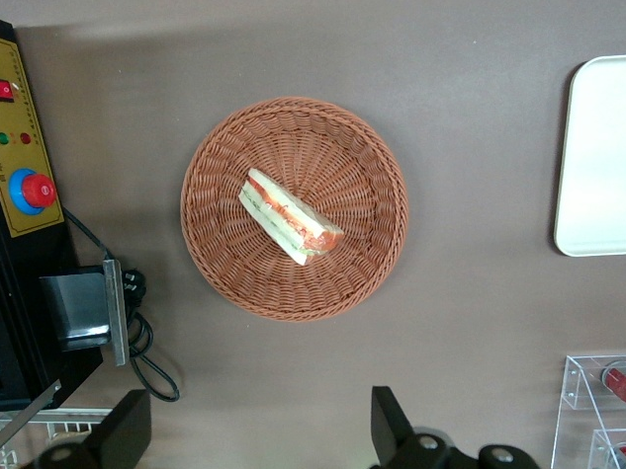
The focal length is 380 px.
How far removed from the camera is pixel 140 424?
5.23 inches

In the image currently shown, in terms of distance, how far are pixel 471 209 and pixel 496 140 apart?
9.9cm

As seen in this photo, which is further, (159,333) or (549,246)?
(159,333)

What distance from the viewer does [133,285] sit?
55.5 cm

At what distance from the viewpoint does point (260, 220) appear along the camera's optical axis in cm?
48.0

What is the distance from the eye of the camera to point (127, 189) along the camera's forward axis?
0.55 meters

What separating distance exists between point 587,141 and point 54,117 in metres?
0.72

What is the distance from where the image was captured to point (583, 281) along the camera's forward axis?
56.0 centimetres

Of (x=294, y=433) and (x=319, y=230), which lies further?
(x=294, y=433)

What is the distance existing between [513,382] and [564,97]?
0.43 metres

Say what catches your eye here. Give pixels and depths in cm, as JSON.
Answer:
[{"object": "sandwich", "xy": [289, 218], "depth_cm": 44.7}, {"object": "red button", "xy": [27, 187], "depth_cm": 46.9}, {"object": "cream tray", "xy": [595, 157], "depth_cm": 51.6}, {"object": "round reddish-brown basket", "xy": [225, 246], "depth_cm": 54.9}]

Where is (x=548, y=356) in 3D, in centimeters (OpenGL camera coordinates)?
(36.9, -19.3, -59.1)

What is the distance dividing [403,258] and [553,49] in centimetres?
33.1

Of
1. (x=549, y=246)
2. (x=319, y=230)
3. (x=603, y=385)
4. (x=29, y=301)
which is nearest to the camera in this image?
(x=319, y=230)

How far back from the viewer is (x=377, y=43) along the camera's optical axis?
1.621ft

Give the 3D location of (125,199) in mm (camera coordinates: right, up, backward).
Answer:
(-269, 49, -551)

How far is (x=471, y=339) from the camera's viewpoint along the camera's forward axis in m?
0.59

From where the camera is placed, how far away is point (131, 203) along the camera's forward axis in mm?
553
